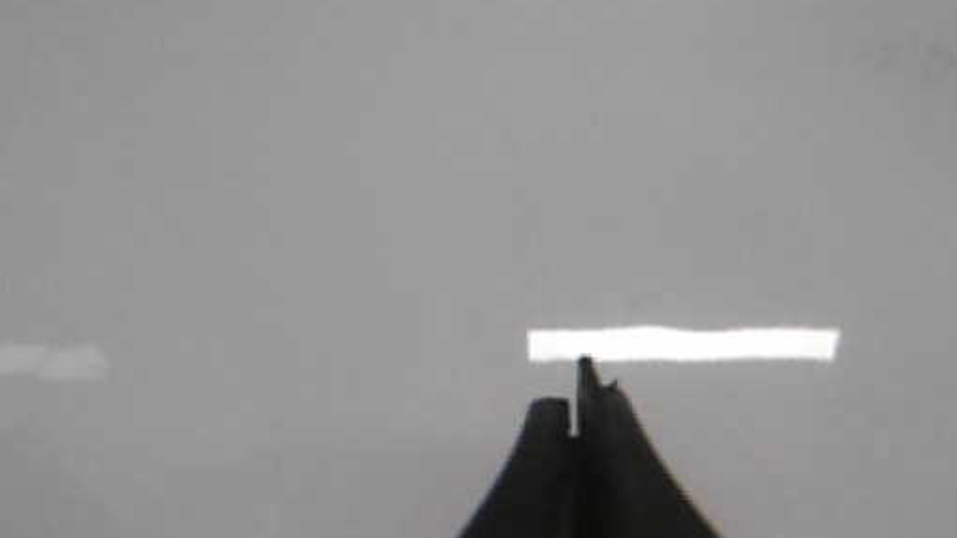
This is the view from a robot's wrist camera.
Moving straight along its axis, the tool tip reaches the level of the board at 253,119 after 25 centimetres.
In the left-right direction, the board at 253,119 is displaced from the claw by 13 centimetres left.
